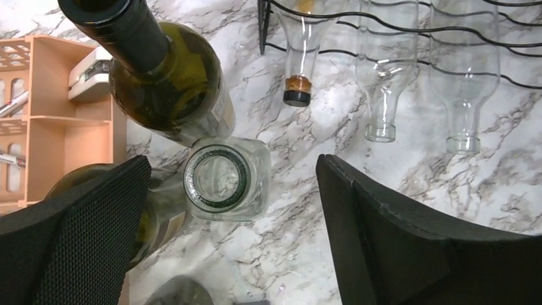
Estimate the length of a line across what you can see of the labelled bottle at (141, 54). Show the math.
Physical span ≈ 5.5 cm
Edges: (110, 73), (187, 27)
Apparent span = √((187 − 110)² + (73 − 27)²) = 90 px
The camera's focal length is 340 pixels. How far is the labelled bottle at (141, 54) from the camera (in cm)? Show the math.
Distance = focal length × physical span / apparent span = 340 × 5.5 / 90 = 20.8 cm
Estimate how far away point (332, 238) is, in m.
0.127
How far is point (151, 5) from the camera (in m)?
0.438
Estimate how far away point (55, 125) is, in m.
0.358
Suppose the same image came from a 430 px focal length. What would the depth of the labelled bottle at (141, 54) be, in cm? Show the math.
Distance = focal length × physical span / apparent span = 430 × 5.5 / 90 = 26.3 cm
